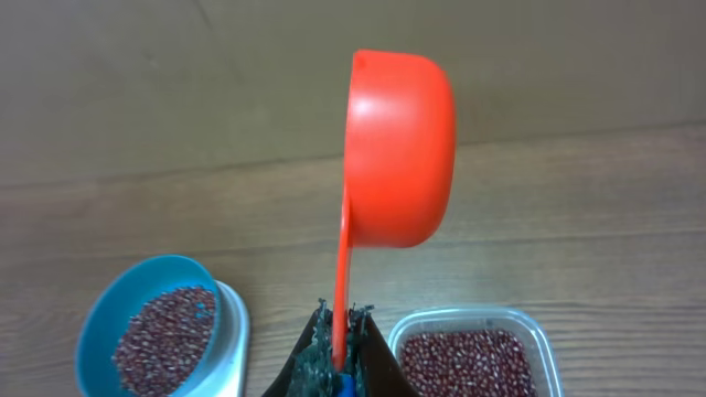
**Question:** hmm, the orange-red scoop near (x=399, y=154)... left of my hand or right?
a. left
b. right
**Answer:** b. right

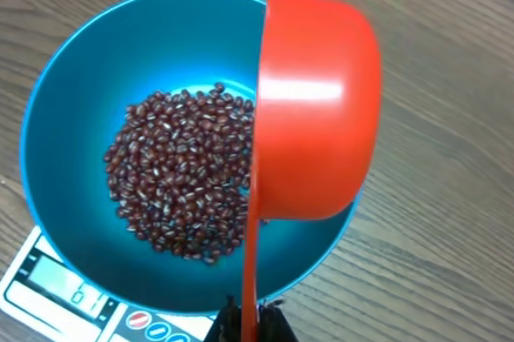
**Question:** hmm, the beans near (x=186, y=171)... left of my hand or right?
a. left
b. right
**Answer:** a. left

